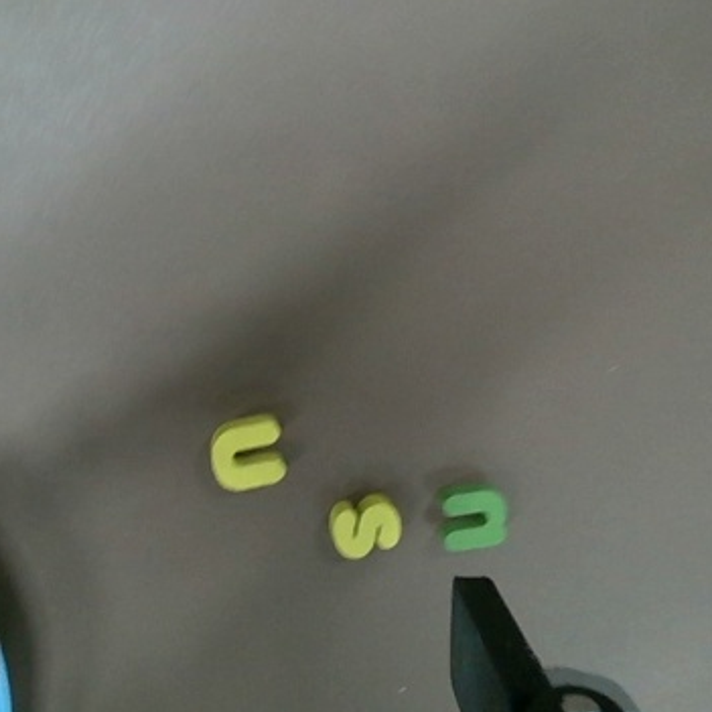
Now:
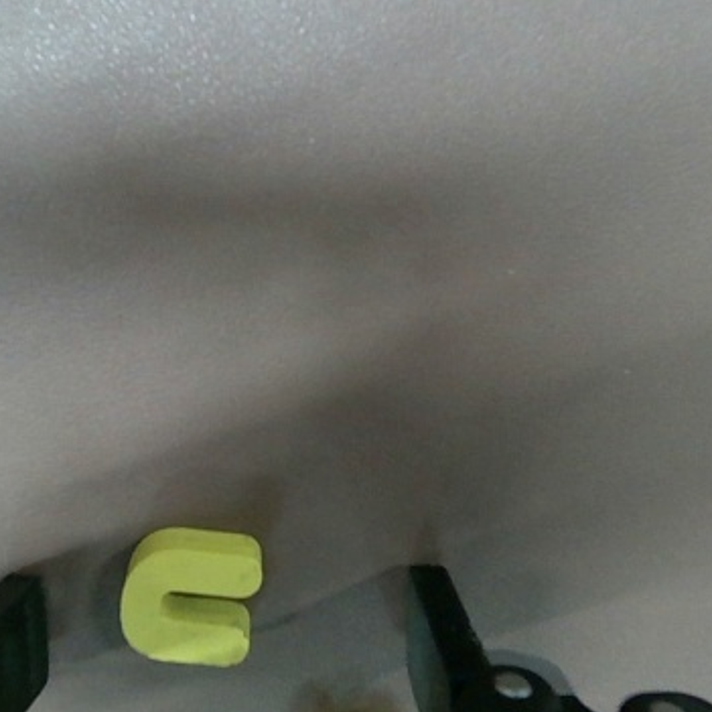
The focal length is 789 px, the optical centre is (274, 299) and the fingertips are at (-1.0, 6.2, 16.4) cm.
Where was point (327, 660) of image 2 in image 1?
[344, 462]
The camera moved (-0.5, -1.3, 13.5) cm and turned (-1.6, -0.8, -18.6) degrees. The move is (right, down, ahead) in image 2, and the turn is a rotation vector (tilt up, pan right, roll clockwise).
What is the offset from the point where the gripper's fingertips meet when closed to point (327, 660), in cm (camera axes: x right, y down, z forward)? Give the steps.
Same point in image 1: (344, 462)
Lens distortion: small
Without the rotation = (344, 462) rotated by (1.6, 0.8, 18.6) degrees = (303, 455)
Parallax in y = 455 - 660 = -205 px
Pixels from centre = 455 - 299 = 156 px
Depth = (focal length * move down - pixels from centre * move ahead) / parallax = (789 * (-1.3) - 156 * 13.5) / (-205) = (-1025.7 - 2106) / (-205) = -3131.7 / (-205) = 15.3 cm
Right of the camera = (x - centre x) * depth / focal length = (327 - 274) * 15.3 / 789 = 1.0 cm
Down from the camera = (y - centre y) * depth / focal length = (660 - 299) * 15.3 / 789 = 7.0 cm
From the fingertips = (right, down, depth) - fingertips = (1.0, 7.0, 15.3) - (-1.0, 6.2, 16.4) = (2.0, 0.8, -1.1) cm
If I closed now, would that point be between the fingertips? maybe
